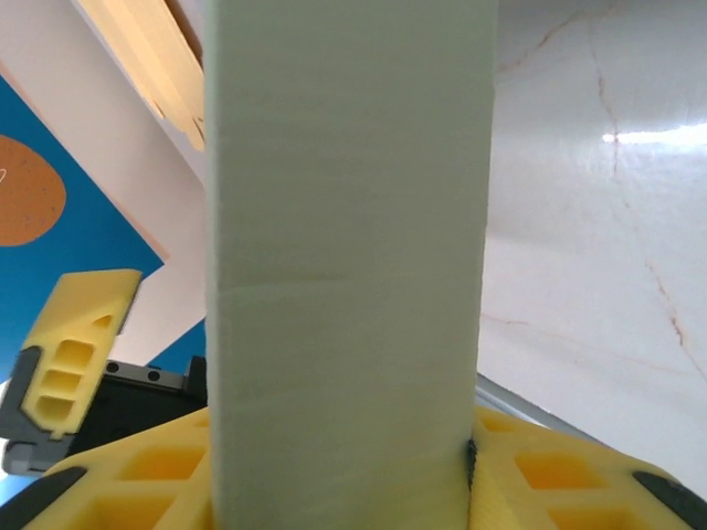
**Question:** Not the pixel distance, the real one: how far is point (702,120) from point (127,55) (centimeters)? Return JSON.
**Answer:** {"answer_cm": 56.7}

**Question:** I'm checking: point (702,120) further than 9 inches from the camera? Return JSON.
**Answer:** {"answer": false}

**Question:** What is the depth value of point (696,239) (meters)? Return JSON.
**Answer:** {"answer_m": 0.123}

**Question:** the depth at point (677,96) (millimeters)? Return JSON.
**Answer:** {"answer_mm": 104}

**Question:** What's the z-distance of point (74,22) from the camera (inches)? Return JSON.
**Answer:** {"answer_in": 24.1}

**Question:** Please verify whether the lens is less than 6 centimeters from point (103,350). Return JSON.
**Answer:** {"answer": false}

